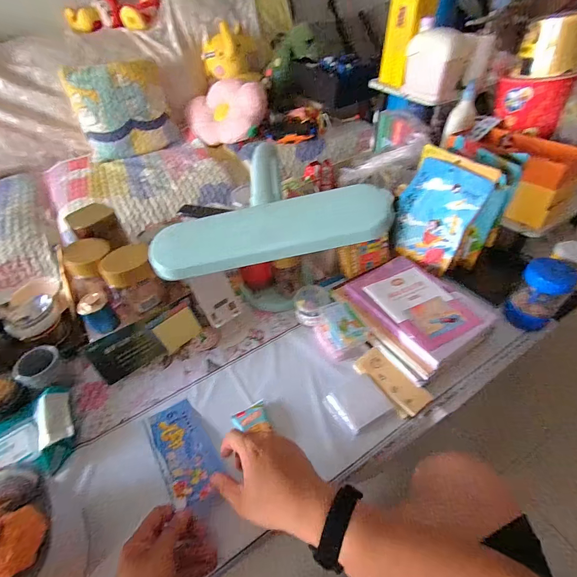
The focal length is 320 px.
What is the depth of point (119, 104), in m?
1.349
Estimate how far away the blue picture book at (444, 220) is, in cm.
68.6
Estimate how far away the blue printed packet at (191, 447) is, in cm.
49.8
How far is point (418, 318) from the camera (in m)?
0.617
